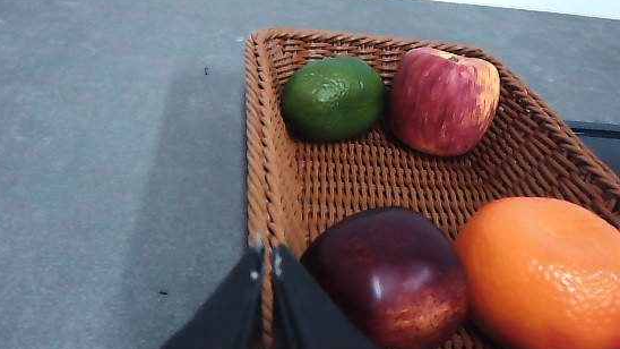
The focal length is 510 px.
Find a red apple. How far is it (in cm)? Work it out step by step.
Location: (445, 93)
Endpoints: (390, 92), (493, 114)
Size in the image = sqrt((493 - 390)**2 + (114 - 92)**2) = 105 px
True size ~ 6.7 cm
Depth = focal length * true size / size in the image = 510 * 6.7 / 105 = 32.5 cm
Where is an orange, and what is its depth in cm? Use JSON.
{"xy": [541, 256], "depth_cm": 21.0}
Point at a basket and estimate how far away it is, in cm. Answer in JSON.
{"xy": [304, 184], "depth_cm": 32.4}
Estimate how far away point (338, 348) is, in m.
0.081
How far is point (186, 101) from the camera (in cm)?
41.6
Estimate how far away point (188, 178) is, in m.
0.334
